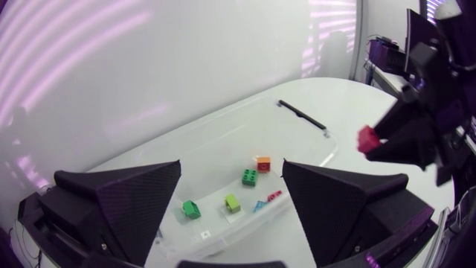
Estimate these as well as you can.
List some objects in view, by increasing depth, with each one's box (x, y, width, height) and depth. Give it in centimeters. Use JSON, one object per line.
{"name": "lime green toy brick", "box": [182, 200, 19, 20], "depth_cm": 30.2}
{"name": "lime green toy brick", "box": [225, 194, 15, 19], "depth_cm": 30.7}
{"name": "clear plastic bin", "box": [140, 98, 197, 163], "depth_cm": 33.1}
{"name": "lime green toy brick", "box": [242, 169, 15, 17], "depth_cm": 36.5}
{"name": "orange toy brick", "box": [257, 157, 14, 16], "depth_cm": 38.3}

